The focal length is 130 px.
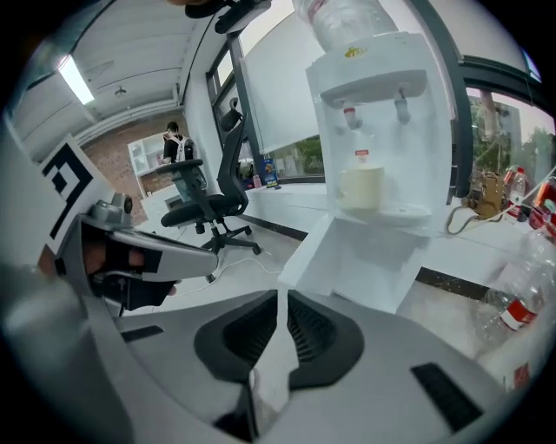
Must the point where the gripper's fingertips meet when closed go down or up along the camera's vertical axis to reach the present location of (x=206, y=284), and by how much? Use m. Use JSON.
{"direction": "down", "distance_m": 0.353}

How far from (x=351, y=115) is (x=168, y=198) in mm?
3169

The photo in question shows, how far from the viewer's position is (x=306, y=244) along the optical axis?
11.64 inches

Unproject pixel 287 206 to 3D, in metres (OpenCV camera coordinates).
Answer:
(0.053, -0.133, 0.956)

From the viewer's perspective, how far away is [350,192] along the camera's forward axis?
26.8 cm

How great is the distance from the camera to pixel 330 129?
0.278 meters

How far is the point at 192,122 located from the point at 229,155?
208.2 cm

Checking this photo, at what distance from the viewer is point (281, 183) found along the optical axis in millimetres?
1311

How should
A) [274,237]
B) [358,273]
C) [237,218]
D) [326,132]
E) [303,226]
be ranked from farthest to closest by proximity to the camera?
[237,218] → [274,237] → [303,226] → [358,273] → [326,132]

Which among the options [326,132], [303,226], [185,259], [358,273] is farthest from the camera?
[303,226]

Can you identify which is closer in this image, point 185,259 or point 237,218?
point 185,259

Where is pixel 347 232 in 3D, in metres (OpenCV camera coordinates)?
(0.207, 0.025, 0.383)

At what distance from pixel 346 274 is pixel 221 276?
30.50 inches

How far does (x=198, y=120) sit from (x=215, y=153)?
60.8 cm

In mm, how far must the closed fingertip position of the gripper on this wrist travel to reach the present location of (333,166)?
328

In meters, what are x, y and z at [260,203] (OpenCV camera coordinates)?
(-0.196, -0.205, 1.222)

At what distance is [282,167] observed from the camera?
1345 mm

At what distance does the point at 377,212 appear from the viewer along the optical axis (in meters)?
0.246

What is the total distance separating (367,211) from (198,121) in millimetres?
2493

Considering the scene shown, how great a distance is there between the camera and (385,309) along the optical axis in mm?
377

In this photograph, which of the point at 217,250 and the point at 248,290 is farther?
the point at 217,250

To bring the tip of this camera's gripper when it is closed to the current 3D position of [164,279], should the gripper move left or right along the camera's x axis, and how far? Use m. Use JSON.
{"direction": "left", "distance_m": 0.097}

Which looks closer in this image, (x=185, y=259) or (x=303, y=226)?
(x=185, y=259)

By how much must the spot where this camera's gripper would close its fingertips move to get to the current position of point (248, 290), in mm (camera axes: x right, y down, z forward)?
(-175, 319, 584)

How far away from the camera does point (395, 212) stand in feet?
0.737

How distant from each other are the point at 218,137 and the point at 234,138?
1.486 metres

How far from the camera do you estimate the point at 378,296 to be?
0.407 metres
